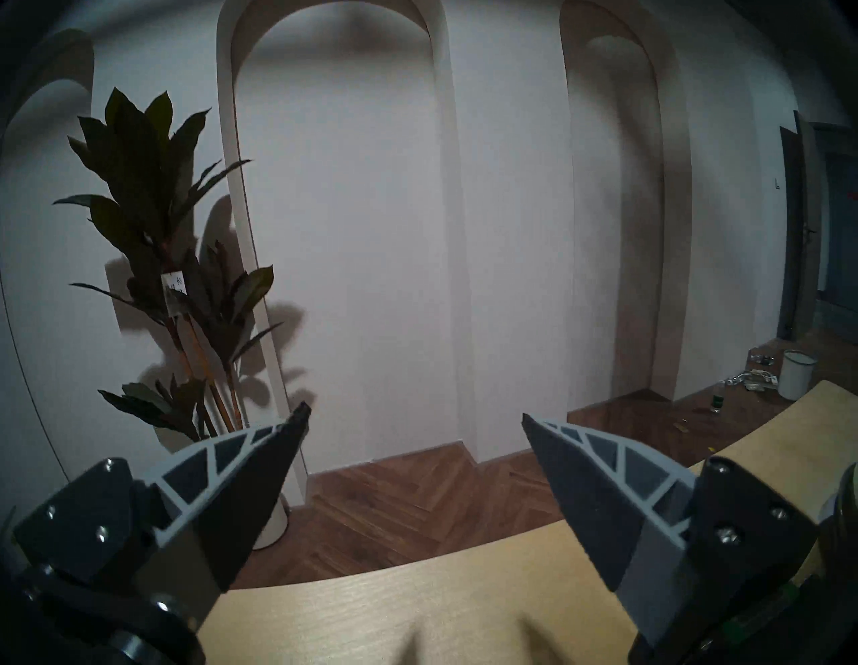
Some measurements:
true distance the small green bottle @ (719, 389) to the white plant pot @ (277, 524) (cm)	255
